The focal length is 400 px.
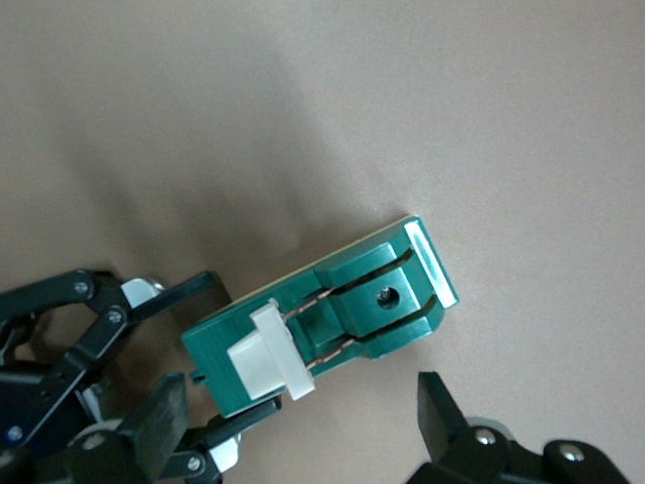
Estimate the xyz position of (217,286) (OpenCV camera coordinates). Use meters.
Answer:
(-0.053, 0.023, 0.202)

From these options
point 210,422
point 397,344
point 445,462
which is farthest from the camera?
point 210,422

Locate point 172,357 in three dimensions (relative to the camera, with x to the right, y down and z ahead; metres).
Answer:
(-0.078, 0.060, 0.205)

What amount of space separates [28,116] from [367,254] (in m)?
0.185

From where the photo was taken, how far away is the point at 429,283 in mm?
167

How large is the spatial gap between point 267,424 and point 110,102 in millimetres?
183

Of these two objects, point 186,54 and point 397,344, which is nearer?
point 397,344

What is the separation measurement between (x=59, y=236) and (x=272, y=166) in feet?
0.377

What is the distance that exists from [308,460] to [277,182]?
146 mm

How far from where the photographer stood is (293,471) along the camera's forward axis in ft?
0.683

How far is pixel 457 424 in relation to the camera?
0.370ft

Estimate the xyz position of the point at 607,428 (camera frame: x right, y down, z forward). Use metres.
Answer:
(0.147, 0.096, 0.202)

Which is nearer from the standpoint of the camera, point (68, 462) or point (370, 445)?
point (68, 462)

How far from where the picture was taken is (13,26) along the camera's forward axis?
197 millimetres

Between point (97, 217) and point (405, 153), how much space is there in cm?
15.9

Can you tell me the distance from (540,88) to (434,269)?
10.6cm

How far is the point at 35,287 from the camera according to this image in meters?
0.167

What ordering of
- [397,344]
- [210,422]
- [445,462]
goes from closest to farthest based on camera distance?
1. [445,462]
2. [397,344]
3. [210,422]

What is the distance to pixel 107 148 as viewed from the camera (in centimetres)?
19.9

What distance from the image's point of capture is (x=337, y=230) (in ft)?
0.650

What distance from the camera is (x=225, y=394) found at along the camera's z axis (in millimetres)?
174

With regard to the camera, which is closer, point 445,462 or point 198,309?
point 445,462

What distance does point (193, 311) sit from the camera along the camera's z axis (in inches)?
7.99
